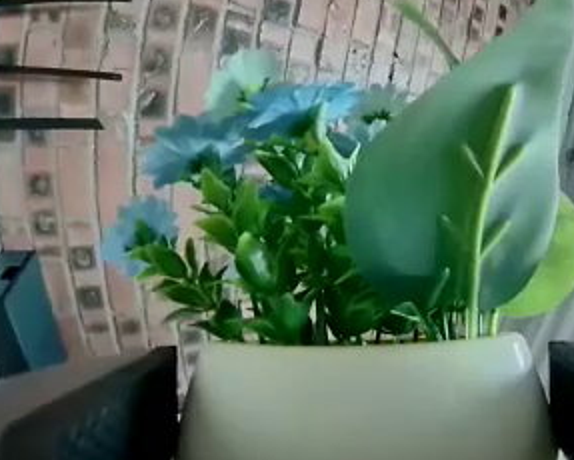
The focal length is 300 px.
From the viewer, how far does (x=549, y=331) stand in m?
1.099

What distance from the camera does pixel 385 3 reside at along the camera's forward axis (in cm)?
50.7

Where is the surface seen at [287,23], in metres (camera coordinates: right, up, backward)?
(-0.017, 0.362, -0.473)

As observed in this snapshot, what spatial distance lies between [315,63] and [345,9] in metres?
0.127

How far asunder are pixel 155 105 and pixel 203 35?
0.134 meters

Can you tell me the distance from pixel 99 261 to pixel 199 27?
0.422 metres

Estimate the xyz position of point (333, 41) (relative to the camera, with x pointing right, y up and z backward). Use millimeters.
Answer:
(72, 361, -512)

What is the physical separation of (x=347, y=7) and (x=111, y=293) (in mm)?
694

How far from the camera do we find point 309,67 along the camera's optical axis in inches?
20.45

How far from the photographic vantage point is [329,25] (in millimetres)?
496

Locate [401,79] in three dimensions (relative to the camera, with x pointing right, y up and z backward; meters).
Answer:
(0.244, 0.344, -0.596)

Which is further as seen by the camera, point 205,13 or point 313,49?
point 313,49

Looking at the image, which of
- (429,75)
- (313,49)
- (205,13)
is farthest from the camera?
(429,75)

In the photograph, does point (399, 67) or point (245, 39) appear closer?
point (245, 39)

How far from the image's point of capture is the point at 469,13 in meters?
0.576

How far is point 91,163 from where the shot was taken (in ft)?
1.512

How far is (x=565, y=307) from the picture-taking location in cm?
102.5

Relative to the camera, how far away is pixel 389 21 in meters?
0.527

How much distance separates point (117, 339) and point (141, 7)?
58.5 centimetres

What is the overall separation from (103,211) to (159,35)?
11.45 inches

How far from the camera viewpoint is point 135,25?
1.311ft

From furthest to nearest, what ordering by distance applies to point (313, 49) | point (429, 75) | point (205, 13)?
point (429, 75), point (313, 49), point (205, 13)

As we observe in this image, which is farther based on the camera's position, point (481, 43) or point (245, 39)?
point (481, 43)
